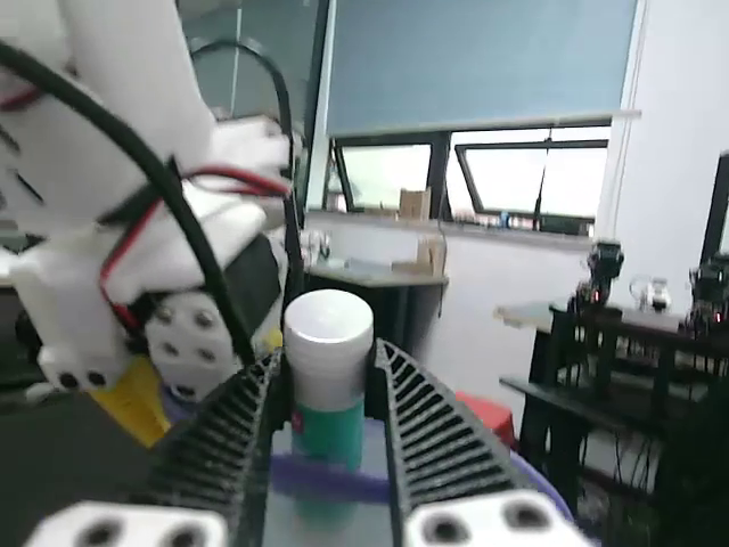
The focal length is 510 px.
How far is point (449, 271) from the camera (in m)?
2.508
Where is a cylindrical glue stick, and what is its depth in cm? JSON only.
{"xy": [327, 324], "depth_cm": 12.4}
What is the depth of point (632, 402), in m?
1.124
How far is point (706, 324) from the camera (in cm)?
100.8
